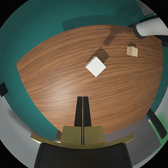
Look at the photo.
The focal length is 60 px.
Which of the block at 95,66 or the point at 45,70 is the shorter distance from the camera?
the block at 95,66
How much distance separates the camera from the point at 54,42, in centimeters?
approx. 18.4 cm
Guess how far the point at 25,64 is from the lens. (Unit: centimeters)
approx. 20.9 cm
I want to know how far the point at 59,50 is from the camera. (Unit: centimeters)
approx. 19.8 cm
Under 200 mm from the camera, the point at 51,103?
no
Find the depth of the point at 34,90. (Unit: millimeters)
approx. 271 mm
